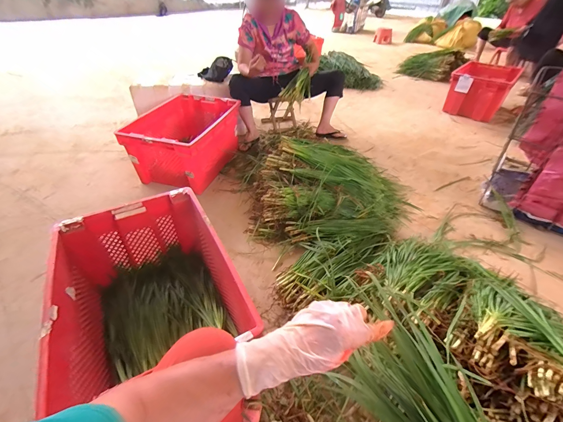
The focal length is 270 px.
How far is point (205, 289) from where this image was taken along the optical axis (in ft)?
2.975

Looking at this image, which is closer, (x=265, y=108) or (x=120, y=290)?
(x=120, y=290)

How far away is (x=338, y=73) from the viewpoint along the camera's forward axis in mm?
1787

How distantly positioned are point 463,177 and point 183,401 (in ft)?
5.772

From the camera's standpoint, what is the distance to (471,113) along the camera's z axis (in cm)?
218.5

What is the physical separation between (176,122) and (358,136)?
1.233 meters

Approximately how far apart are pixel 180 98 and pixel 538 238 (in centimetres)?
198.6

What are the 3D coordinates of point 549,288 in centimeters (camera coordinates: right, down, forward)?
(98.6, 28.6, 100.9)

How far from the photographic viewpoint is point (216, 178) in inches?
61.63

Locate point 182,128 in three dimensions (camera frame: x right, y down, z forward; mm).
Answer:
(-620, -519, 1715)

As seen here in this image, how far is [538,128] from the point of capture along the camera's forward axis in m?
1.476

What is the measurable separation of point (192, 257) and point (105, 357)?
0.434 metres

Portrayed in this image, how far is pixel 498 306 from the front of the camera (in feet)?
2.132

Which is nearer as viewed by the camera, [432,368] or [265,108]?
[432,368]

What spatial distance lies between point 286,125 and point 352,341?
187.3 centimetres

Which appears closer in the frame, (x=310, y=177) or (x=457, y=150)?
(x=310, y=177)

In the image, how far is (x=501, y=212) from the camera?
51.01 inches

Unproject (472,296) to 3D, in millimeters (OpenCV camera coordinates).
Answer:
(507, 227, 728)

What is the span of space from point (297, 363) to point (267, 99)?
1803 millimetres

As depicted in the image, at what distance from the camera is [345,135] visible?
192.5cm

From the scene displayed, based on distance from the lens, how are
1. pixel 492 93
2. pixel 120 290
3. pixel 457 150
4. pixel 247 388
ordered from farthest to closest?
pixel 492 93, pixel 457 150, pixel 120 290, pixel 247 388

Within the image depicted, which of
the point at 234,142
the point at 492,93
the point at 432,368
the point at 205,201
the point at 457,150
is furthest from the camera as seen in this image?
the point at 492,93

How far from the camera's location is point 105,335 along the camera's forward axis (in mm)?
876
